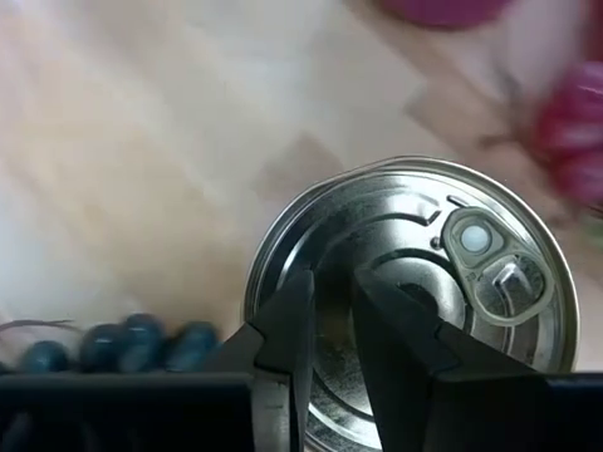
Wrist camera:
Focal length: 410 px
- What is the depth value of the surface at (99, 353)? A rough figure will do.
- It's 13 centimeters away.
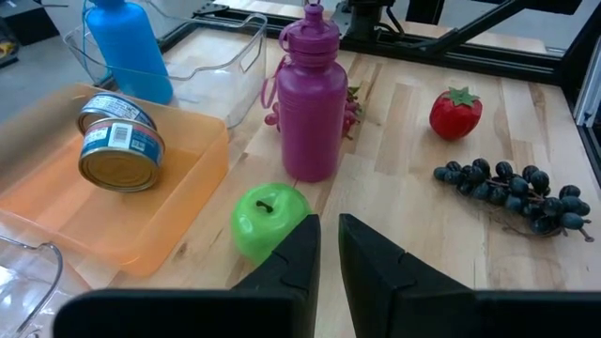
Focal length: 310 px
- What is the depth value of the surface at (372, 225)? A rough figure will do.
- It's 34 centimeters away.
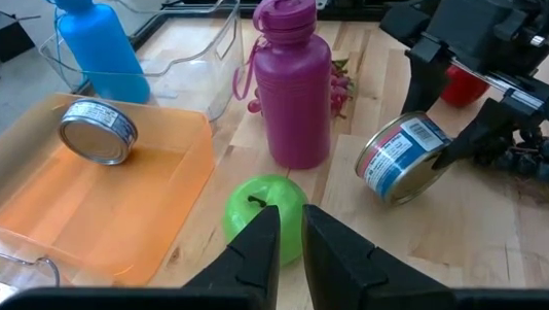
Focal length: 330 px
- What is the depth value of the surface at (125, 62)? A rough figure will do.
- It's 46 centimeters away.
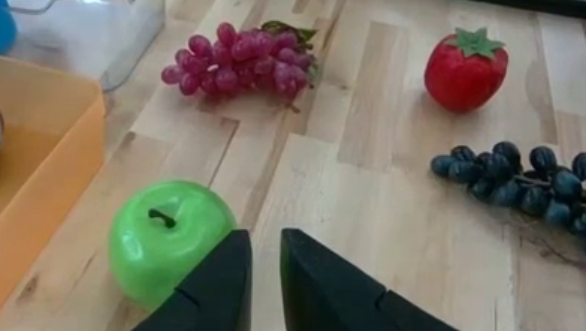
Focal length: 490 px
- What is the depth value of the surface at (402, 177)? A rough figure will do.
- It's 40 centimeters away.
